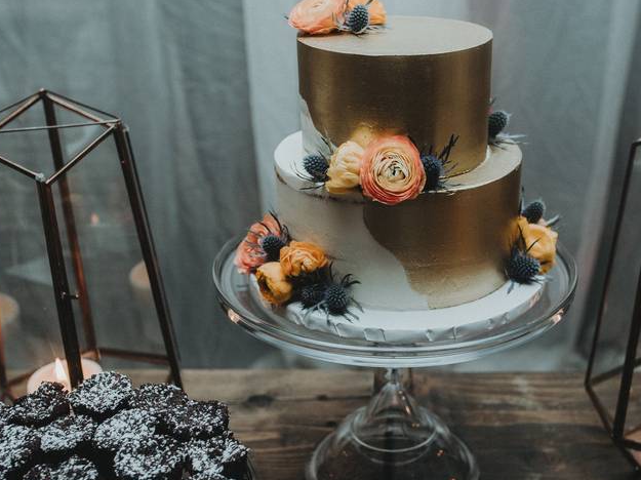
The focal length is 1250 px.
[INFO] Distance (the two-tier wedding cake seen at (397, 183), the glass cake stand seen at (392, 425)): 0.310 metres
